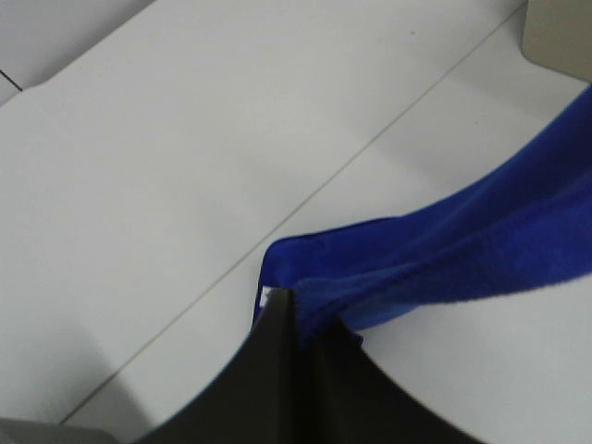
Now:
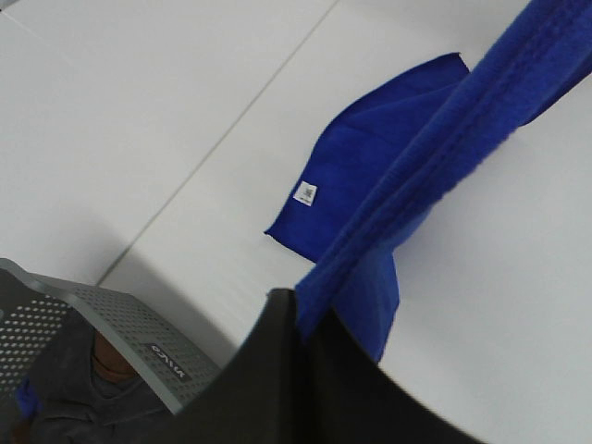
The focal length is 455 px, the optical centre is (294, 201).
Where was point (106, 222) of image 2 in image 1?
[94, 343]
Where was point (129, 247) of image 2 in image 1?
[115, 374]
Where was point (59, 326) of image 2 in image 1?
out of view
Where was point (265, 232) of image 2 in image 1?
hidden
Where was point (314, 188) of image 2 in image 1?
hidden
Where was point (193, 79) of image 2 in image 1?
[213, 199]
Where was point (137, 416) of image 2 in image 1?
out of view
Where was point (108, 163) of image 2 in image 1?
[108, 274]
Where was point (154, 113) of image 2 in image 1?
[166, 228]
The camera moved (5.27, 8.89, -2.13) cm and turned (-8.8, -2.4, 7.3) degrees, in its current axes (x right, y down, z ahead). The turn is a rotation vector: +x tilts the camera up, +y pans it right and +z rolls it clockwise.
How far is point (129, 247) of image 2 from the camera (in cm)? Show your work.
Same point in image 1: (115, 374)
Lens distortion: small
Corrected for the turn = (115, 374) rotated by (8.8, 2.4, -7.3) degrees = (162, 315)
Parallax in y = 315 - 247 = 68 px
Pixels from centre = 315 - 201 = 114 px
Depth = (focal length * move down - pixels from centre * move ahead) / parallax = (455 * 8.89 - 114 * (-2.13)) / 68 = (4044.95 - (-242.82)) / 68 = 4287.77 / 68 = 63.1 cm
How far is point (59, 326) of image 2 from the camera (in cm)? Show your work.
Same point in image 1: out of view, so can't triangulate
Estimated depth ~ 56.0 cm
